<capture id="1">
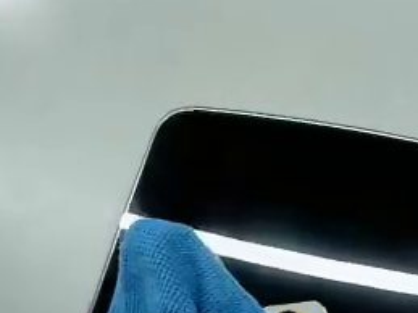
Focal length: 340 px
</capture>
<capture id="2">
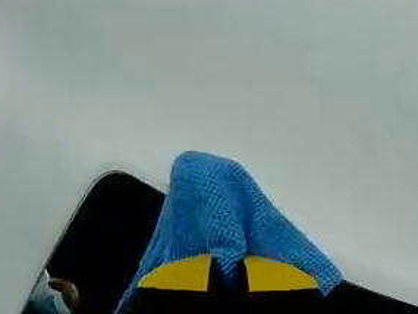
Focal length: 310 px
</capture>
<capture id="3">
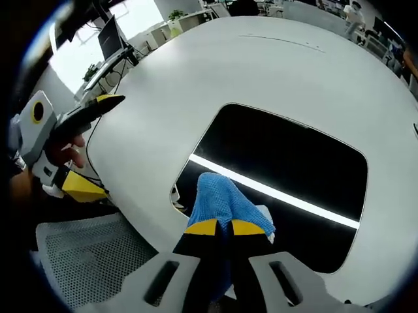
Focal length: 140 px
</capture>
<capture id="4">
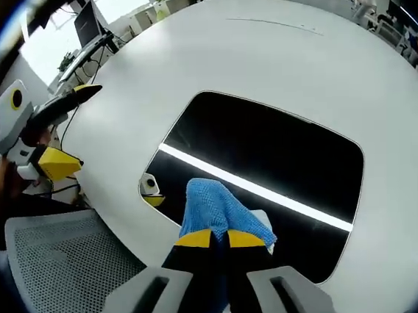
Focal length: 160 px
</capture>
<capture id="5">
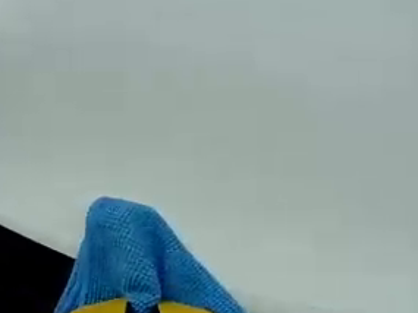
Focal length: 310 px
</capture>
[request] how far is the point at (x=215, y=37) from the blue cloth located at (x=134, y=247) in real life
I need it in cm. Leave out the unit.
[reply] 15.2
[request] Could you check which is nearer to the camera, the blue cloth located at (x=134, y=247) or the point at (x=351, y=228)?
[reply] blue cloth located at (x=134, y=247)
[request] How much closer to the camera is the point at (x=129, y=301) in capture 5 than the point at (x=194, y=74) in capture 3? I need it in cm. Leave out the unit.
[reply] 15.8
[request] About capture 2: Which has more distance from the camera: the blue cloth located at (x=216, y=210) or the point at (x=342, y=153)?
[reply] point at (x=342, y=153)
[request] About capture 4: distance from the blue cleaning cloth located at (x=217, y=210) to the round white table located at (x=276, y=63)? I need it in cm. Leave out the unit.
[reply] 24.2
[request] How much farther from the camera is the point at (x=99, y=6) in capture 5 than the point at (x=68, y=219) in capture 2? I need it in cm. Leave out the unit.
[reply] 5.6
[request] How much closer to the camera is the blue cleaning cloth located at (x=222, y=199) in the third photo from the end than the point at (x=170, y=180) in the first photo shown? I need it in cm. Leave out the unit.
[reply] 4.4
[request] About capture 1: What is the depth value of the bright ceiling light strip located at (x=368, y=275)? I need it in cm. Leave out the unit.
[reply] 12.7
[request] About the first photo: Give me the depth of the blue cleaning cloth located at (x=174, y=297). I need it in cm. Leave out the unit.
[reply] 11.6
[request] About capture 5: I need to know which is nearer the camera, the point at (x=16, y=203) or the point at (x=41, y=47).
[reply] point at (x=16, y=203)
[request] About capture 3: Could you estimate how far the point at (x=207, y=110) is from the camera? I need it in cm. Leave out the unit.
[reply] 20.5
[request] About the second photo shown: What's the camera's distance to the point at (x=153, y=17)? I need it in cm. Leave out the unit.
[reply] 20.0
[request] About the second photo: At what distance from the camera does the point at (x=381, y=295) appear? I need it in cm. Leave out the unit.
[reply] 12.4
